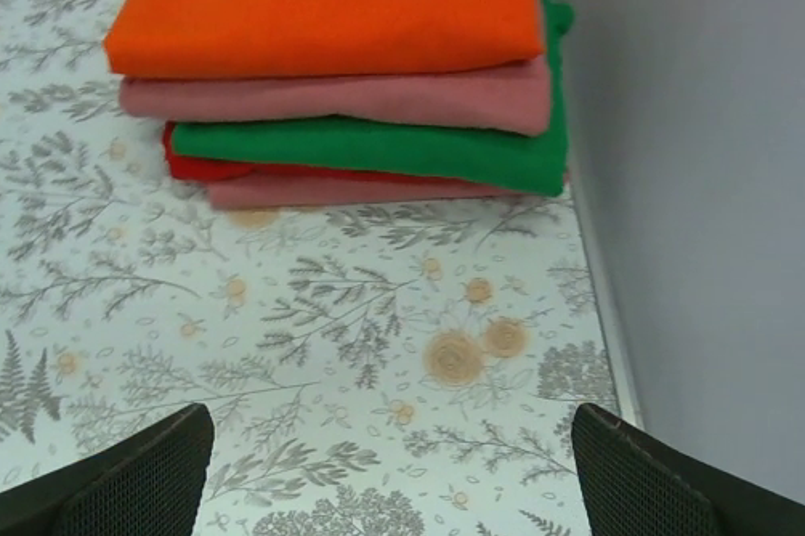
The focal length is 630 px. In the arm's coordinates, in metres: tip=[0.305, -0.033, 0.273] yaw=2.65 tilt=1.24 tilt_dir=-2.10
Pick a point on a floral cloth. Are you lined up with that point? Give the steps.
Floral cloth: pixel (390, 361)
Going straight down, the gripper lands at: (351, 519)
Error right in the picture ≈ 0.024 m
Error up in the picture ≈ 0.104 m
Picture right, in the arm's axes = (cos(yaw), sin(yaw)) = (cos(2.65), sin(2.65)) = (-0.882, 0.472)
Picture up, in the arm's axes = (-sin(yaw), cos(yaw)) = (-0.472, -0.882)
Move = error right × picture right + error up × picture up = 0.024 × (-0.882, 0.472) + 0.104 × (-0.472, -0.882) = (-0.070, -0.080) m
Goal = tip + move = (0.305, -0.033) + (-0.070, -0.080) = (0.235, -0.113) m
Distance to move = √((-0.070)² + (-0.080)²) = 0.106 m
Lined up (within 0.02 m)? 0.106 ≥ 0.02, so no
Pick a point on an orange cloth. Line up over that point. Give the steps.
Orange cloth: pixel (212, 10)
Going straight down, the gripper lands at: (351, 519)
Error right in the picture ≈ -0.094 m
Error up in the picture ≈ 0.275 m
Picture right, in the arm's axes = (cos(yaw), sin(yaw)) = (cos(2.65), sin(2.65)) = (-0.882, 0.472)
Picture up, in the arm's axes = (-sin(yaw), cos(yaw)) = (-0.472, -0.882)
Move = error right × picture right + error up × picture up = -0.094 × (-0.882, 0.472) + 0.275 × (-0.472, -0.882) = (-0.047, -0.287) m
Goal = tip + move = (0.305, -0.033) + (-0.047, -0.287) = (0.258, -0.320) m
Distance to move = √((-0.047)² + (-0.287)²) = 0.291 m
Lined up before the move (within 0.02 m)? 0.291 ≥ 0.02, so no
